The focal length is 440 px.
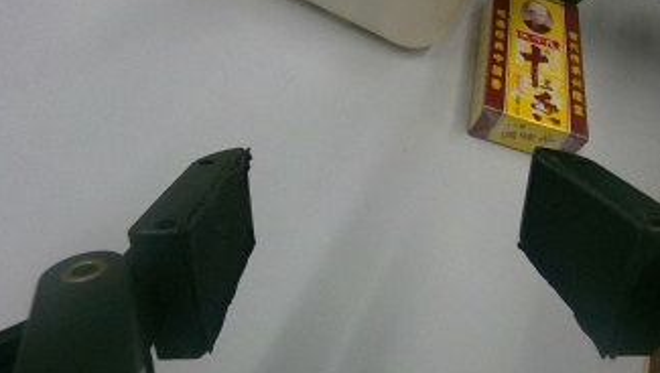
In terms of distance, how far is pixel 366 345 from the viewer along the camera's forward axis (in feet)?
0.573

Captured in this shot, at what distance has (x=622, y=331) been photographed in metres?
0.076

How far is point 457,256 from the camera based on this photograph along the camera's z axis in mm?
202

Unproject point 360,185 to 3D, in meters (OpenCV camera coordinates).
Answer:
(0.015, 0.000, 0.217)

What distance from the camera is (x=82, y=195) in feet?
0.636

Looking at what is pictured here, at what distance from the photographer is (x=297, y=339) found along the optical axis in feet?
0.566

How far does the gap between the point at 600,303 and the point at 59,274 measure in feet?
0.318

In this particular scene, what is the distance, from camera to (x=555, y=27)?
0.274 meters

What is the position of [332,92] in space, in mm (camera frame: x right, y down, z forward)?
(2, -52, 248)

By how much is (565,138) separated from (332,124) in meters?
0.125

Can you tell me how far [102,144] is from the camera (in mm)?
209

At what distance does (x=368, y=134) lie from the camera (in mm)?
235

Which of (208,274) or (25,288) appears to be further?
(25,288)

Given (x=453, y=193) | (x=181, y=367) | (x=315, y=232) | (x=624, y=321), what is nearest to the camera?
(x=624, y=321)

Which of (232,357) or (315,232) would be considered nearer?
(232,357)

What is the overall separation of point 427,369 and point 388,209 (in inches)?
2.93

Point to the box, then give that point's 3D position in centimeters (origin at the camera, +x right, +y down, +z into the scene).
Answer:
(531,69), at (11.6, -6.7, 24.7)

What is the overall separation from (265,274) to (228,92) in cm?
10.4
